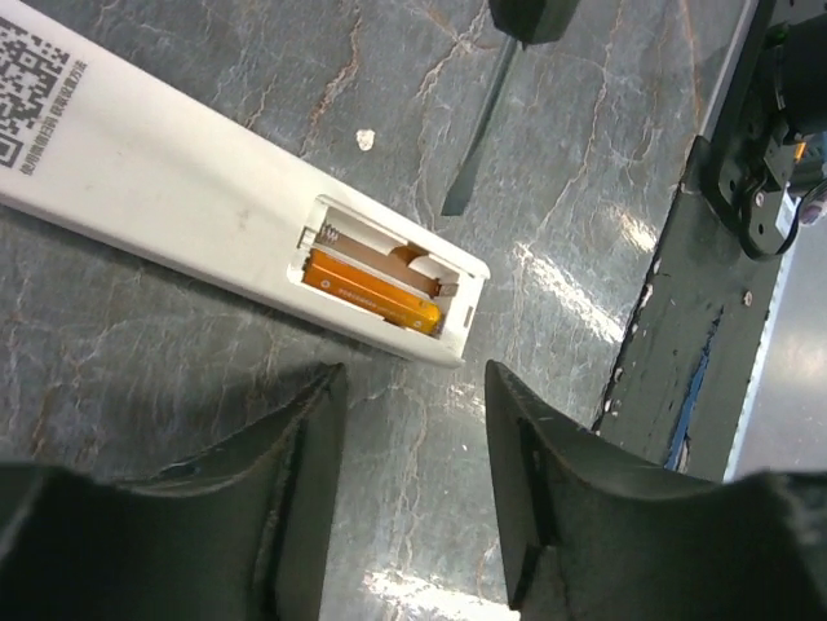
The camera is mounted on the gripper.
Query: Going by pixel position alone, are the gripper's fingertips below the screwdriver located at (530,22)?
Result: Yes.
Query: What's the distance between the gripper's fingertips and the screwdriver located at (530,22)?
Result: 98 mm.
